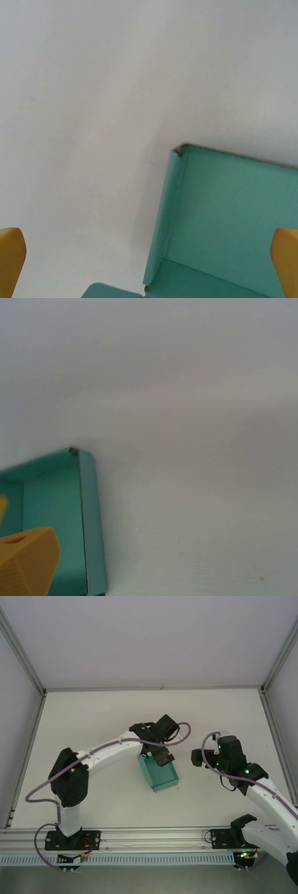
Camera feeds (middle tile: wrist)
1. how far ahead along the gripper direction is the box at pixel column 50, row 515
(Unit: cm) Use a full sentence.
Along the gripper's pointing direction, the box at pixel column 50, row 515 lies ahead of the fingertips by 13.7 cm.
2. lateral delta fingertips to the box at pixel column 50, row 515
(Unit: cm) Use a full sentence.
In the left-right direction, the box at pixel column 50, row 515 is displaced from the claw by 14.7 cm to the left.
